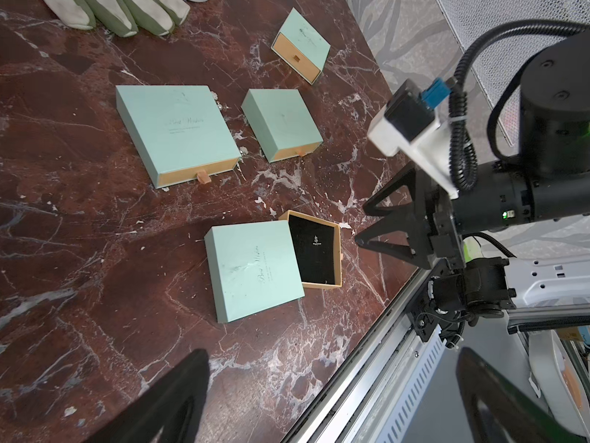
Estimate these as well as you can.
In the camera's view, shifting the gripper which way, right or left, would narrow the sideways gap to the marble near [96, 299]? left
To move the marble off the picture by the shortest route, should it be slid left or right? left
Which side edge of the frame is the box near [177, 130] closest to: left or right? left
